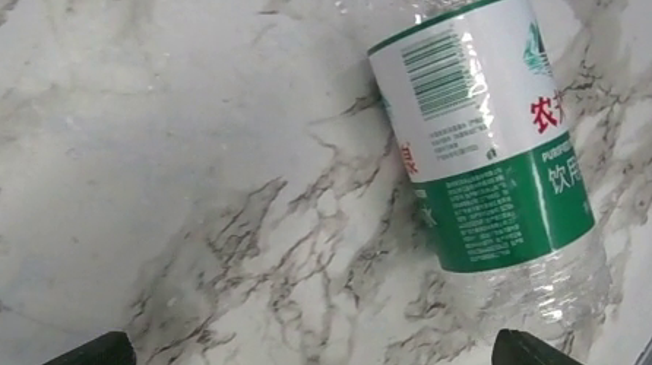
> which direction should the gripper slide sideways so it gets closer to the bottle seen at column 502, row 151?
right
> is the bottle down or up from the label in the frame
down
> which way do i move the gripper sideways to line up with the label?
right
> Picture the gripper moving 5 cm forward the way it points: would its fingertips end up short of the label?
yep
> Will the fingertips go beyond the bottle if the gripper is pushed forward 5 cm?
nope
